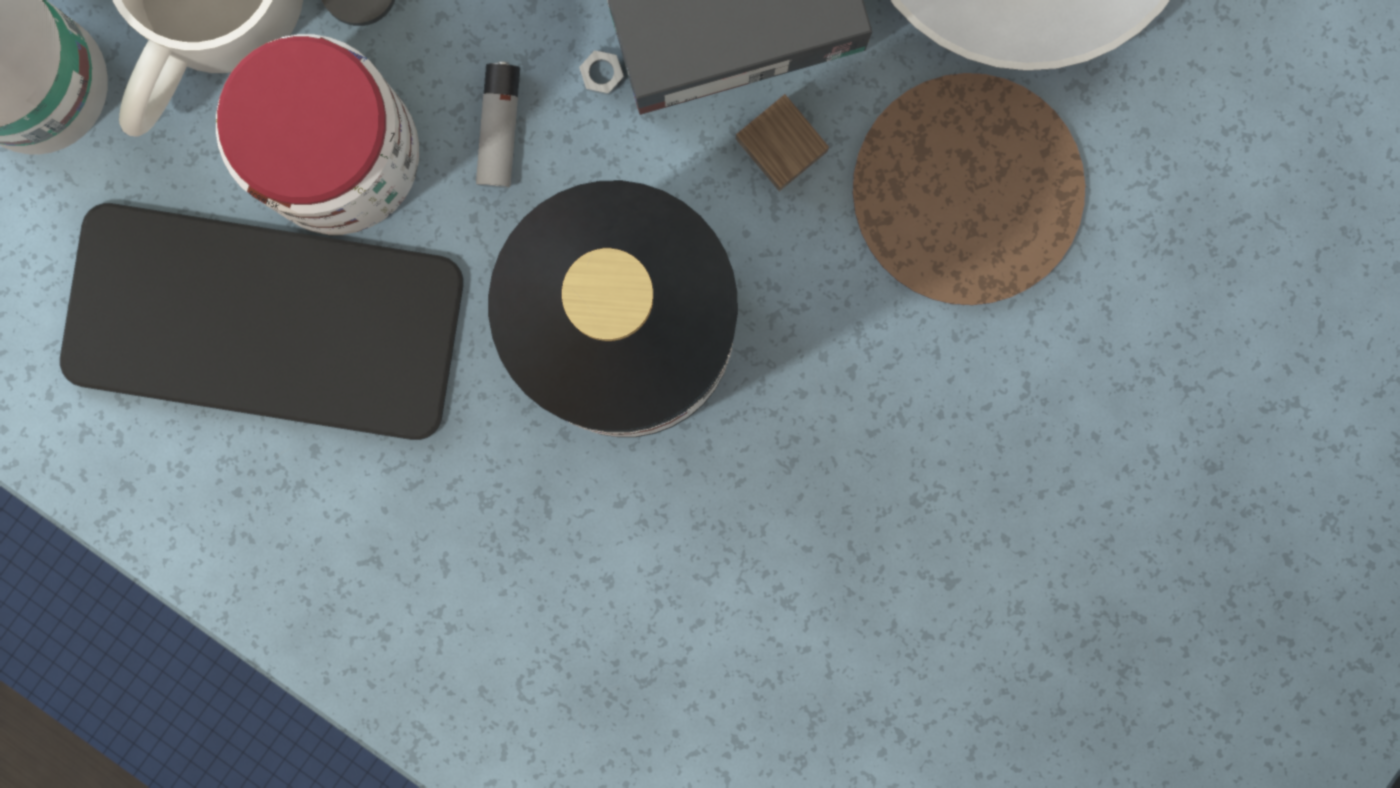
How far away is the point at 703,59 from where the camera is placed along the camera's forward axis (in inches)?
58.89

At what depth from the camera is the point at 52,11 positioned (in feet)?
4.782

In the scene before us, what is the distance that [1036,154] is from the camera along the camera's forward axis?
1.559 meters

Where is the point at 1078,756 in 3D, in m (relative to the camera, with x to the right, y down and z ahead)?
(0.156, 0.149, 1.557)

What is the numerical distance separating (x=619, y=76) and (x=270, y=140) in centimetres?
19.2

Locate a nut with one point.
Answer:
[600, 58]

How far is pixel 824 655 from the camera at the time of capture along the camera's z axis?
5.112 ft

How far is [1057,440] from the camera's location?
61.42 inches

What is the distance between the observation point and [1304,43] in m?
1.564

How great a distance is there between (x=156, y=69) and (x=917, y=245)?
1.044 feet

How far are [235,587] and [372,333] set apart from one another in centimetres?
11.9

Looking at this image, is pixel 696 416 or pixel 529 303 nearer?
pixel 529 303

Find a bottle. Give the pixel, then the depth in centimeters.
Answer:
(614, 308), 125.0 centimeters

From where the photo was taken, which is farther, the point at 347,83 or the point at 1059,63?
the point at 1059,63

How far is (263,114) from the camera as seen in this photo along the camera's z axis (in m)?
1.416

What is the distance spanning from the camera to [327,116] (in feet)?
4.646

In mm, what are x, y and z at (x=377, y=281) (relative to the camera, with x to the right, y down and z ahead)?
(-132, -46, 1554)

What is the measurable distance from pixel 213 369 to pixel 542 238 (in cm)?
28.8

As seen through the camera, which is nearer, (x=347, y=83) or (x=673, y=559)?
(x=347, y=83)
